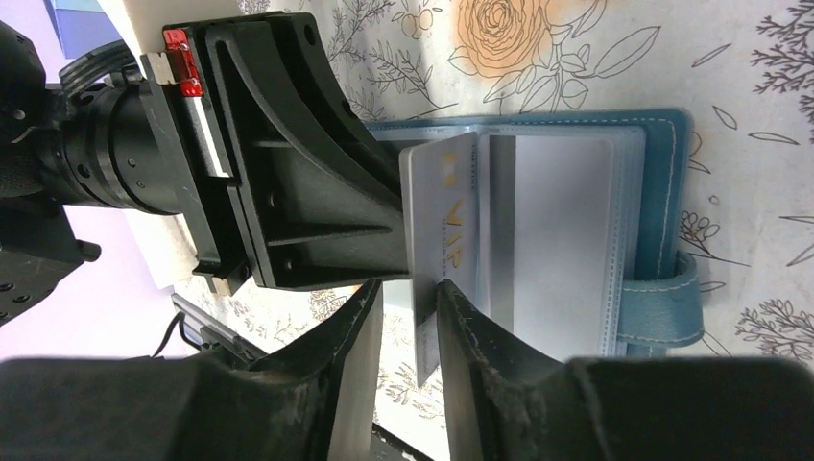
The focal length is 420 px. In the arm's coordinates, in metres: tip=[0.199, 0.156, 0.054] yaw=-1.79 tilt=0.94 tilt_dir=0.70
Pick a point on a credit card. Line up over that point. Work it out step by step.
Credit card: pixel (439, 178)
Spot straight below the gripper: (451, 267)
Offset right in the picture ≈ 0.003 m
Offset up in the picture ≈ 0.038 m
Picture right, in the arm's axes = (cos(yaw), sin(yaw)) = (cos(-1.79), sin(-1.79)) = (-0.217, -0.976)
Picture up, in the arm's axes = (-sin(yaw), cos(yaw)) = (0.976, -0.217)
Move = offset right · picture right + offset up · picture up = 0.003 · (-0.217, -0.976) + 0.038 · (0.976, -0.217) = (0.036, -0.011) m
New position = tip + move = (0.199, 0.156) + (0.036, -0.011) = (0.235, 0.145) m
Length of the move = √(0.036² + (-0.011)²) = 0.038 m
Lined up already (within 0.02 m)? 0.038 ≥ 0.02, so no
